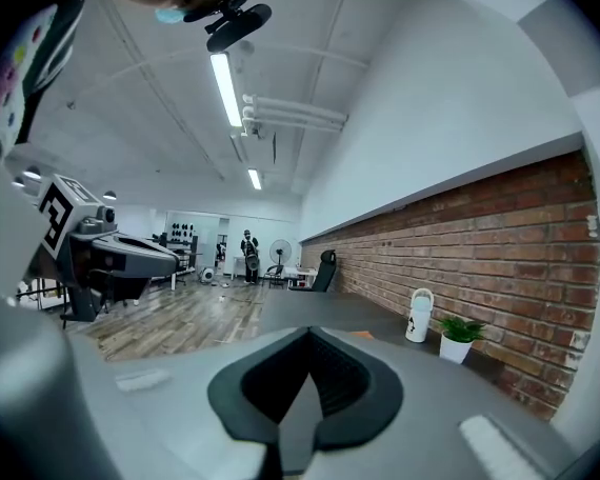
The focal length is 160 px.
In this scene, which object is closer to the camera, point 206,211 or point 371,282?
point 371,282

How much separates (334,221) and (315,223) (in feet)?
3.45

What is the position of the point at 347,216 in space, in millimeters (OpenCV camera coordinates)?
(467, -235, 1515)

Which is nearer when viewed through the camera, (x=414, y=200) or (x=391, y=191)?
(x=414, y=200)

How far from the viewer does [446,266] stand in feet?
1.88

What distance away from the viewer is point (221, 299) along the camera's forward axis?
2903 millimetres

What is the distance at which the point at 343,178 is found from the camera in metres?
1.71

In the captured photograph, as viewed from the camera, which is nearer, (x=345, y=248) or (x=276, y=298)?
(x=276, y=298)

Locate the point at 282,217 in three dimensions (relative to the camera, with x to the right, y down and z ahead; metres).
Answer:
(-0.556, -0.724, 5.076)

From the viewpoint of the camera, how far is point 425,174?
1.991 ft

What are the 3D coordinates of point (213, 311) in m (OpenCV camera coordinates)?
(-1.435, 1.144, 2.313)

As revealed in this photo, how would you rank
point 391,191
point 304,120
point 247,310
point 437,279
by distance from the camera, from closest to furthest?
1. point 437,279
2. point 391,191
3. point 304,120
4. point 247,310

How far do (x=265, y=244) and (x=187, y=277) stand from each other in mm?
2546

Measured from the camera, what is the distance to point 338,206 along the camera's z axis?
5.925 feet

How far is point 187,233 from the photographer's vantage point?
190.82 inches

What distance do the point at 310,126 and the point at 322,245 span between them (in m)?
1.89

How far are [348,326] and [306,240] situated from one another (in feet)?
11.05

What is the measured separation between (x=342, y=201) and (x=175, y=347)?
2364 millimetres

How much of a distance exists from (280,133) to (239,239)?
332.4 centimetres

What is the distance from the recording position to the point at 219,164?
417.6 centimetres

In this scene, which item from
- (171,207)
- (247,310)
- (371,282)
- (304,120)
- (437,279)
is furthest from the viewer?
(171,207)

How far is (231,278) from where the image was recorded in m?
4.72

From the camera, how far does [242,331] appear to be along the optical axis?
6.076 feet
